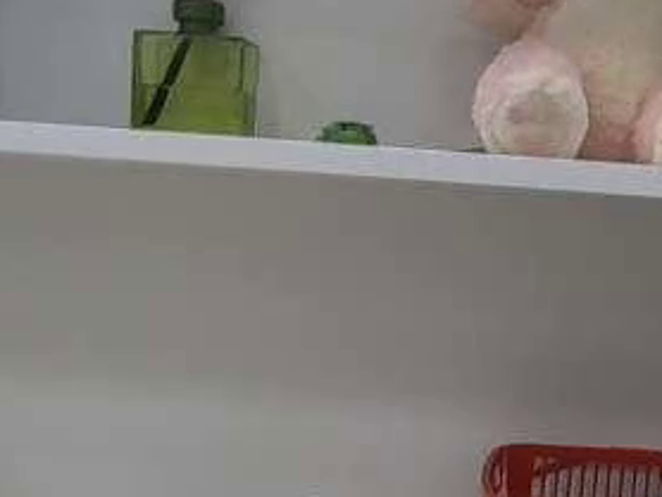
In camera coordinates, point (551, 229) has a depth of 763 mm.
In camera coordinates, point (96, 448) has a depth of 848 mm.
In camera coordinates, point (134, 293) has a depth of 834 mm.
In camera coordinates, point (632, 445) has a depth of 760 mm.
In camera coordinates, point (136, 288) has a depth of 833 mm.
